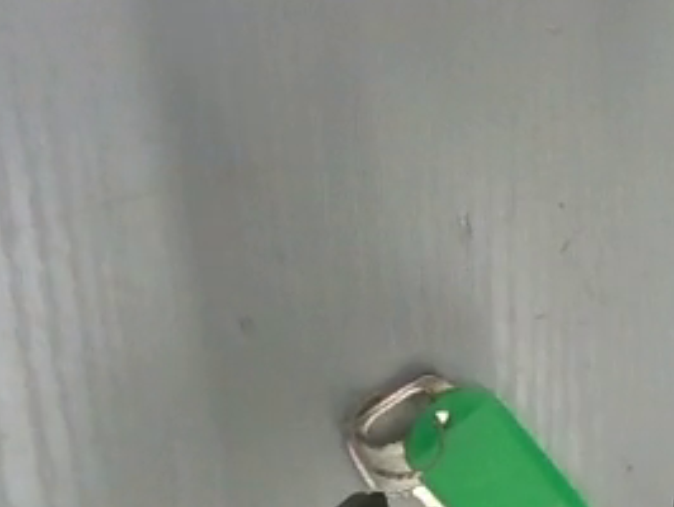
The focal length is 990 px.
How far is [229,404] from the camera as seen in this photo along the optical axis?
0.602 ft

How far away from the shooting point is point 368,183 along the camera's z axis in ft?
0.592

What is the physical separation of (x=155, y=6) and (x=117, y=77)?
1.3 cm

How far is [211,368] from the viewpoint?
182mm

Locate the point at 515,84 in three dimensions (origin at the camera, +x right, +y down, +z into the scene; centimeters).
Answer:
(3.2, -3.0, 18.1)

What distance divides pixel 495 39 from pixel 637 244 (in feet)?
0.155

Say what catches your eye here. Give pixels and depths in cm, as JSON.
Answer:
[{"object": "green-head key", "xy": [508, 485], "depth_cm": 18.8}]

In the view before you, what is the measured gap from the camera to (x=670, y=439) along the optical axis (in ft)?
0.641

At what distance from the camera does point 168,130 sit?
0.176 meters

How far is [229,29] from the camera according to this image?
17.4 cm

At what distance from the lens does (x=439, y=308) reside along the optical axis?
0.608 feet

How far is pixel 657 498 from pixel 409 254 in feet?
0.247

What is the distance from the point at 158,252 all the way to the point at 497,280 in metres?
0.060

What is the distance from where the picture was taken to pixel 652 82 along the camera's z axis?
0.602 ft

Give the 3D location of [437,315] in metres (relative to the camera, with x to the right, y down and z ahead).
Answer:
(0.019, 0.012, 0.185)
